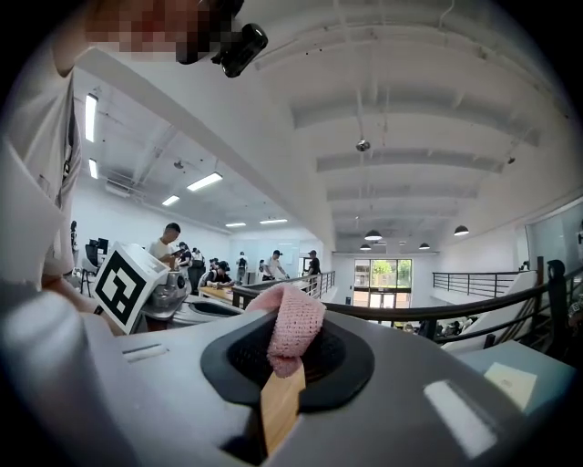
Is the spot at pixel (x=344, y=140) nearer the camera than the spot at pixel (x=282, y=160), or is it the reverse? The spot at pixel (x=282, y=160).
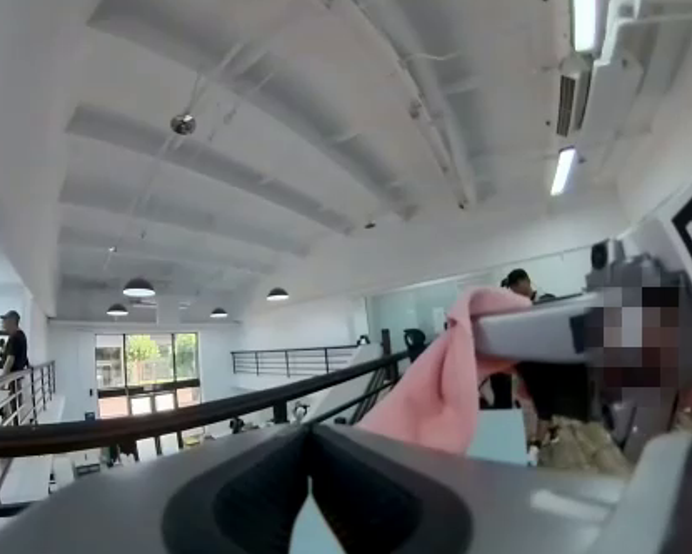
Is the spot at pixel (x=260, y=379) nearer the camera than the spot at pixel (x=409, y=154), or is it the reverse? The spot at pixel (x=409, y=154).
